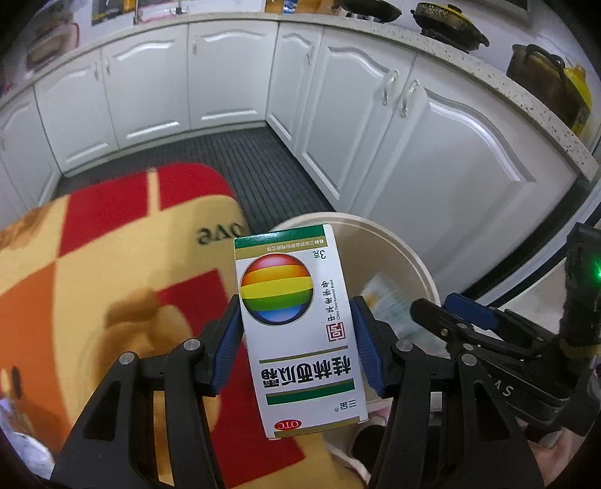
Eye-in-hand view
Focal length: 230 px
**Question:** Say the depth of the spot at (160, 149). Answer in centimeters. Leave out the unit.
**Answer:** 107.3

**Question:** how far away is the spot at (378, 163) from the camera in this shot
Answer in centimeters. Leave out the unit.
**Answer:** 62.1

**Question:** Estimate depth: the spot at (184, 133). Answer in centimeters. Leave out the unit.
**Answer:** 112.5

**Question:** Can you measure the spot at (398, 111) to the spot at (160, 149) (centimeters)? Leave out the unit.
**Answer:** 121.1

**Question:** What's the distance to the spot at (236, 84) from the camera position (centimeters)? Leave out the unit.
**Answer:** 102.4

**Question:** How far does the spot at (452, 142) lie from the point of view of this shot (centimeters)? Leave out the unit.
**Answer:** 38.4

